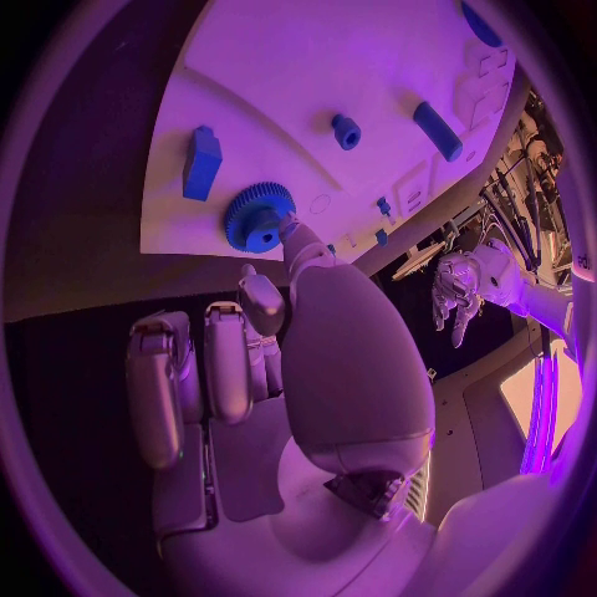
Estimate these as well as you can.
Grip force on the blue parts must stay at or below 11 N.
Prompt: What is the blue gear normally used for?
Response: passing on rotation

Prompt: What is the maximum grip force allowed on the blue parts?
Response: 11 N

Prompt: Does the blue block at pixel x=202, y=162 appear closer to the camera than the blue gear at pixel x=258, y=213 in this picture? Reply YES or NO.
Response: YES

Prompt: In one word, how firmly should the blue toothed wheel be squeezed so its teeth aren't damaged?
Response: gently

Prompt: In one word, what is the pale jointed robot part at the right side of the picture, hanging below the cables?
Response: hand

